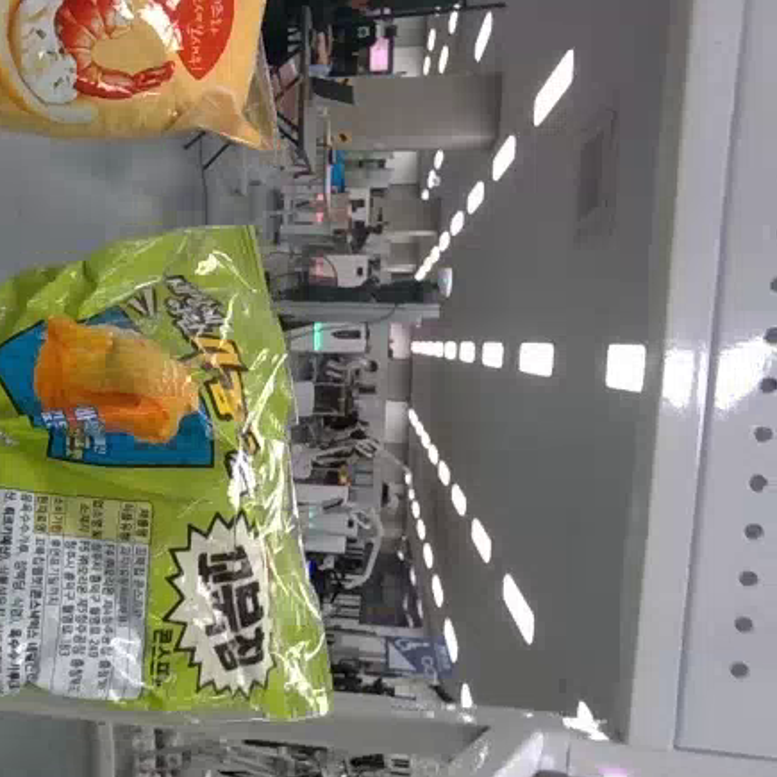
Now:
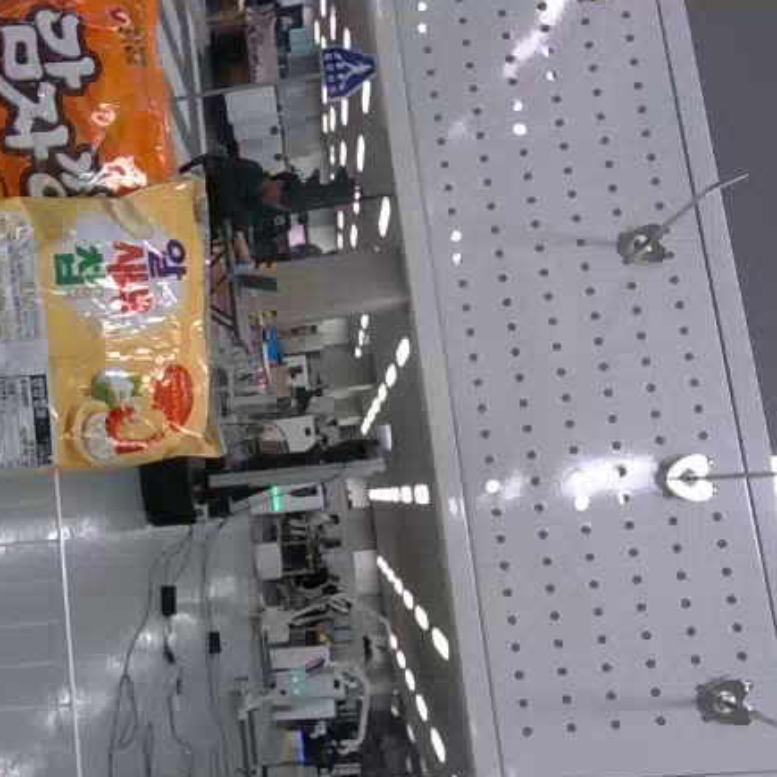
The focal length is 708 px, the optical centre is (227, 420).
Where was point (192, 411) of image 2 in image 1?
[227, 45]
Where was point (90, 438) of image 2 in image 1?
[24, 49]
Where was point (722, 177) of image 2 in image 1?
out of view
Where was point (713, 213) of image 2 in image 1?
out of view
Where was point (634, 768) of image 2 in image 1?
out of view
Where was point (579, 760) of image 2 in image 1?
out of view
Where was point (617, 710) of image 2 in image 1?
out of view
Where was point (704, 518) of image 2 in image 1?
out of view
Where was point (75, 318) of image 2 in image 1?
out of view
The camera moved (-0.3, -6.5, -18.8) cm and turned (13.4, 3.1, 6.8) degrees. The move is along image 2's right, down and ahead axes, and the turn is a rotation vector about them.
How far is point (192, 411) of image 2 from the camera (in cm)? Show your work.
Match in image 1: (227, 45)
Lens distortion: small
With the camera's turn undone = (227, 45) rotated by (-13.4, -3.1, -6.8) degrees = (159, 240)
Parallax in y = 240 − 411 = -171 px
Pixels from centre = 240 − 420 = -180 px
Depth = (focal length × move down − pixels from centre × move ahead) ÷ parallax = (708 × (-6.5) − (-180) × (-18.8)) ÷ (-171) = (-4602 − 3384) ÷ (-171) = -7986 ÷ (-171) = 46.7 cm
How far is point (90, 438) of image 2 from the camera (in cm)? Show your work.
Match in image 1: (24, 49)
Lens distortion: small
With the camera's turn undone = (24, 49) rotated by (-13.4, -3.1, -6.8) degrees = (-30, 261)
Parallax in y = 261 − 438 = -177 px
Pixels from centre = 261 − 420 = -159 px
Depth = (focal length × move down − pixels from centre × move ahead) ÷ parallax = (708 × (-6.5) − (-159) × (-18.8)) ÷ (-177) = (-4602 − 2989.2) ÷ (-177) = -7591.2 ÷ (-177) = 42.9 cm
